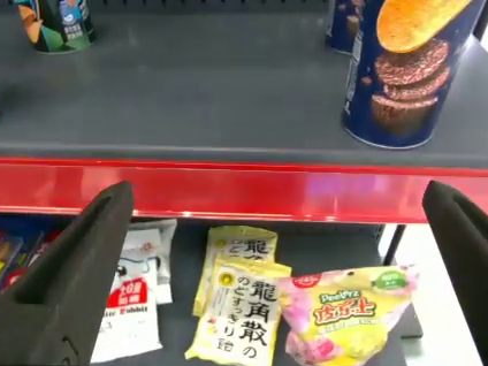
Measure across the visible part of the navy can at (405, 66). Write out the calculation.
Actual span ≈ 6.1 cm
Endpoints: (352, 51), (451, 79)
Apparent span = sqrt((451 - 352)^2 + (79 - 51)^2) = 103 px
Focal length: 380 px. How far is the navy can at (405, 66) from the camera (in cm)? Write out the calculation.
Distance = focal length * actual span / apparent span = 380 * 6.1 / 103 = 22.5 cm
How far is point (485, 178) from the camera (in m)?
0.248
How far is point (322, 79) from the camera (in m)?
0.331
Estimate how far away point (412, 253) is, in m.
1.351
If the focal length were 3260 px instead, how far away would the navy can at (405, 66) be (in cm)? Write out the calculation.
Distance = focal length * actual span / apparent span = 3260 * 6.1 / 103 = 193.1 cm
